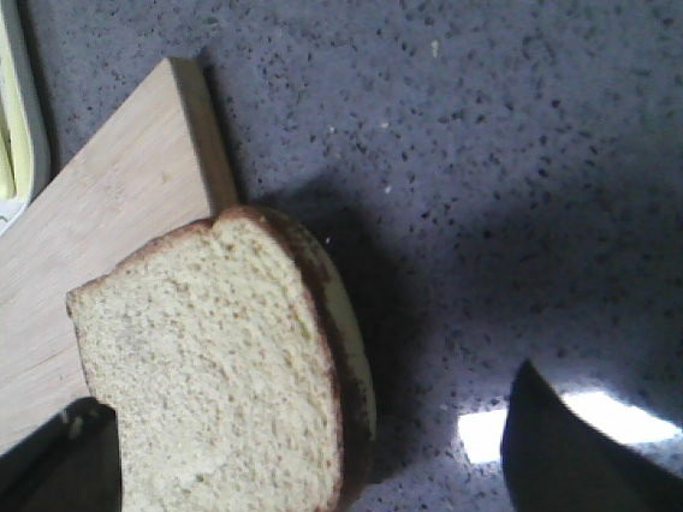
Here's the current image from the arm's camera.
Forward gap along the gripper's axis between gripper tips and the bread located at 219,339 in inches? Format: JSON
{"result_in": 3.0}

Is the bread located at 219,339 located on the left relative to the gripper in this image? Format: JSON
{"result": true}

